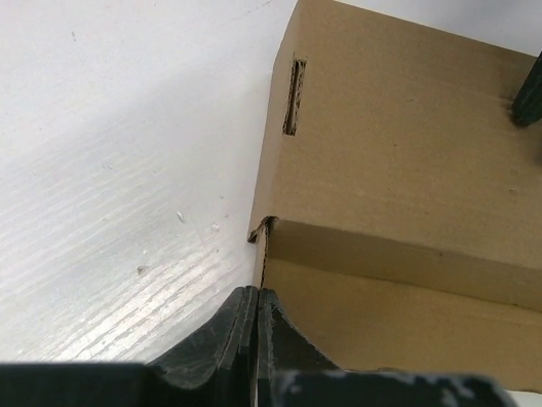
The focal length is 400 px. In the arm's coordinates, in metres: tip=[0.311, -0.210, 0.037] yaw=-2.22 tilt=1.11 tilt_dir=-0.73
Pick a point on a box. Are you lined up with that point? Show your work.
Box: at (427, 247)
Spot straight below the gripper: (249, 298)
Offset right in the image ≈ 0.056 m
Offset up in the image ≈ 0.015 m
Image right, in the arm's axes = (cos(yaw), sin(yaw)) = (cos(-2.22), sin(-2.22)) = (-0.605, -0.797)
Image up, in the arm's axes = (-sin(yaw), cos(yaw)) = (0.797, -0.605)
Move = offset right × image right + offset up × image up = 0.056 × (-0.605, -0.797) + 0.015 × (0.797, -0.605) = (-0.022, -0.054) m
New position = tip + move = (0.311, -0.210) + (-0.022, -0.054) = (0.289, -0.264) m
Distance to move = √((-0.022)² + (-0.054)²) = 0.058 m
Lined up (within 0.02 m)? 0.058 ≥ 0.02, so no
